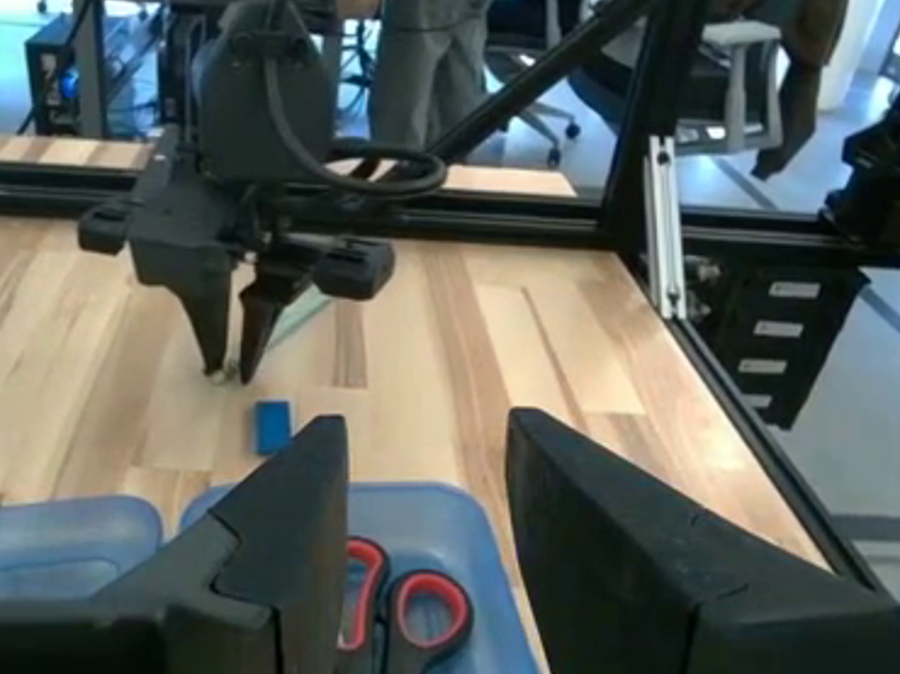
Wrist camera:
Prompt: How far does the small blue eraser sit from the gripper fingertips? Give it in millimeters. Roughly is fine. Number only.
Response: 356

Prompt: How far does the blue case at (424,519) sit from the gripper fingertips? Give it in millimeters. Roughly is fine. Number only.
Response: 277

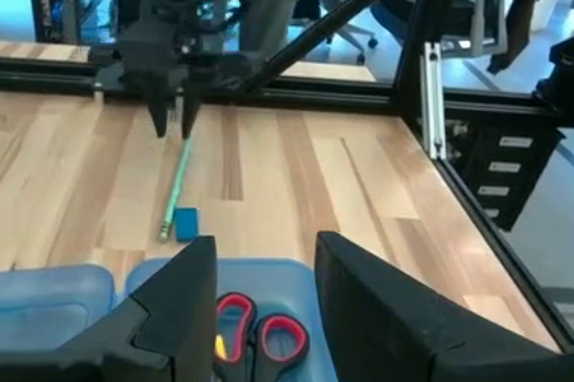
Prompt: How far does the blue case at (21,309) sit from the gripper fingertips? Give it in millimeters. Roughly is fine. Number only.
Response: 300

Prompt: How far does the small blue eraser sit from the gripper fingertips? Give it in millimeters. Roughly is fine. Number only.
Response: 350

